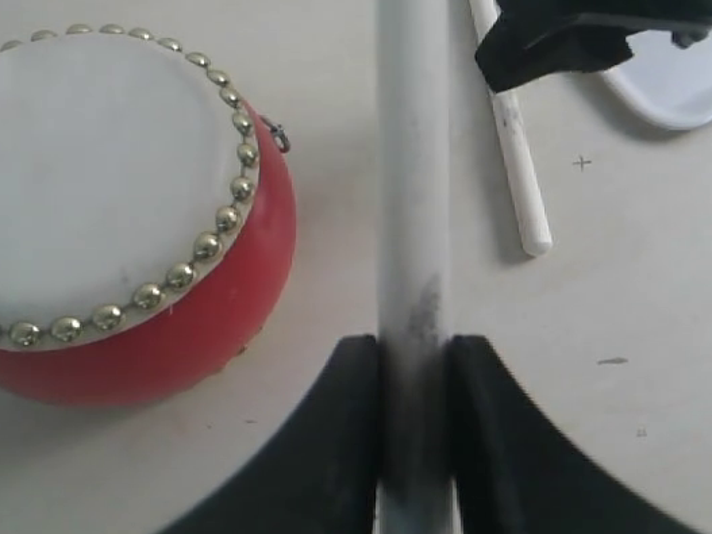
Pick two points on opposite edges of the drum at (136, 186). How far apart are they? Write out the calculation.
Actual span: about 13.7 cm
Edges: (136, 29), (136, 402)
Span in pixels = 402 - 29 = 373 px
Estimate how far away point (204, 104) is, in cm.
23.4
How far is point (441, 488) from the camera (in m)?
0.10
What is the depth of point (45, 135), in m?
0.22
